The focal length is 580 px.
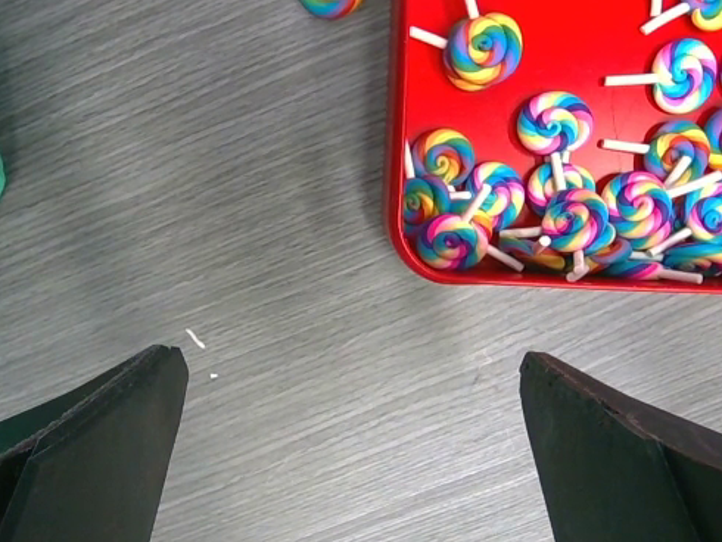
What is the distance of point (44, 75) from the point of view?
23.1 centimetres

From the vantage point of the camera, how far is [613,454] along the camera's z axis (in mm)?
95

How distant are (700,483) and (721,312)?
0.681ft

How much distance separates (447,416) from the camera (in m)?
0.250

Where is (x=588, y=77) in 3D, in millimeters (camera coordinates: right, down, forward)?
(90, -77, 230)

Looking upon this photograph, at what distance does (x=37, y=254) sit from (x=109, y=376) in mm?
151

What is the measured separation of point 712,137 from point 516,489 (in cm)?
16.8

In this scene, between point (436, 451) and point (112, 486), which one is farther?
point (436, 451)

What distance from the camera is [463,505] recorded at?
0.839 feet

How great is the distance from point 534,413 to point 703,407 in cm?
16.0

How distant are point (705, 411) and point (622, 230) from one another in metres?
0.098

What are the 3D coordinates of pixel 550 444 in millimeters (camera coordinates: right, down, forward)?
(41, 38, 125)

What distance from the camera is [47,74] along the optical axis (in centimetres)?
23.1

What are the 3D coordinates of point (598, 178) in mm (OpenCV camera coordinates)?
(96, -37, 234)

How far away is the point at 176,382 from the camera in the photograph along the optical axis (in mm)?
142

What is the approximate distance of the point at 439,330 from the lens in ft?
0.806

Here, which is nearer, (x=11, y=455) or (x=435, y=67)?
(x=11, y=455)

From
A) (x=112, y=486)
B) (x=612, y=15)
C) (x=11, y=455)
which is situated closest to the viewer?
(x=11, y=455)

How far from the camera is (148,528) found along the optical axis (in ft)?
0.401

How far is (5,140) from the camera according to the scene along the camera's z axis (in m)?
0.234

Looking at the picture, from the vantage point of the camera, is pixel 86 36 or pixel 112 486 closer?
pixel 112 486

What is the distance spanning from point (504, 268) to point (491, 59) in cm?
8.0

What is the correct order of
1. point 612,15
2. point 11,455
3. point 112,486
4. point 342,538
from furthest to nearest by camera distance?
point 342,538, point 612,15, point 112,486, point 11,455
